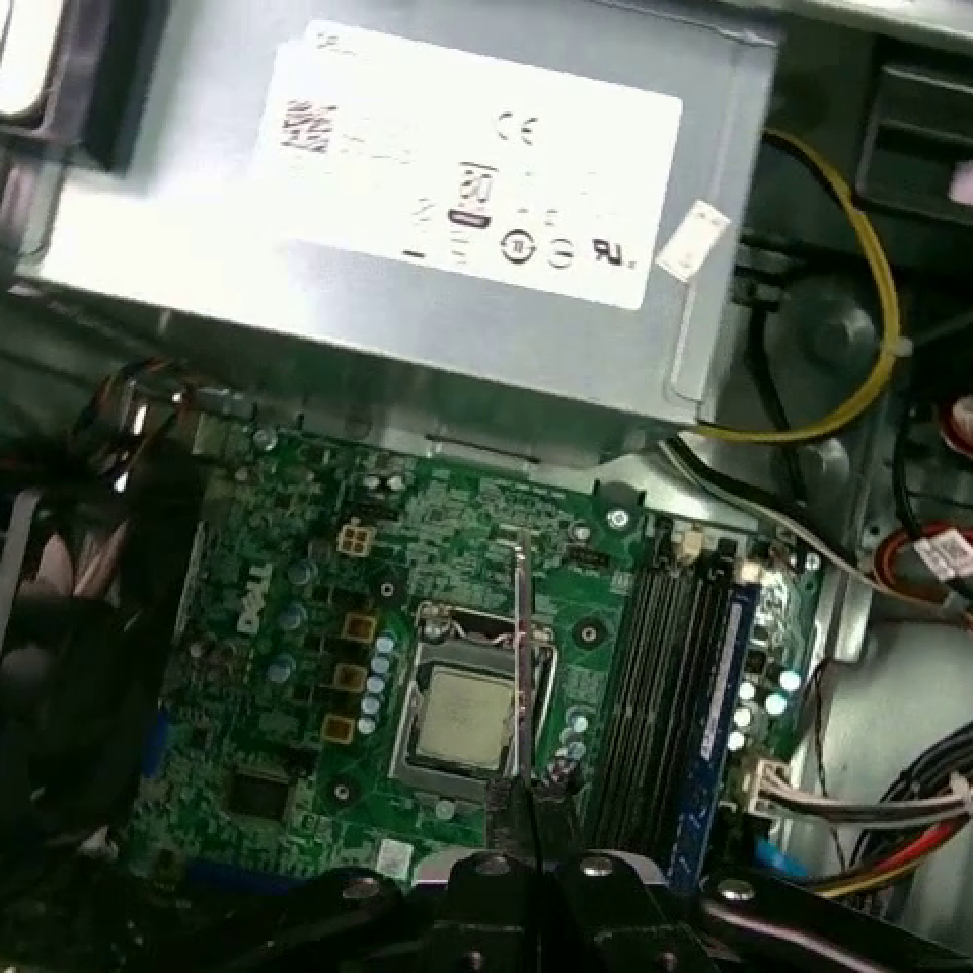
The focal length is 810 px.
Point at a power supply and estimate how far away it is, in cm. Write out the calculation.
Location: (404, 181)
Edge pixels: (138, 142), (734, 251)
Span in pixels = √((734 − 138)² + (251 − 142)²) = 606 px
Physical span ≈ 11.7 cm
Depth = focal length × physical span / span in pixels = 810 × 11.7 / 606 = 15.6 cm
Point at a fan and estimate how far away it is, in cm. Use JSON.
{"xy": [57, 667], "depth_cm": 18.0}
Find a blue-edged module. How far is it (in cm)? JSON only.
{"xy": [728, 680], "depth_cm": 27.3}
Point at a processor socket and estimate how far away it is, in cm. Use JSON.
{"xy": [463, 710], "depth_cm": 28.7}
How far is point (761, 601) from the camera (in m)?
0.294
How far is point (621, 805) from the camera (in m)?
0.289
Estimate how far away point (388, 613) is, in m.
0.294
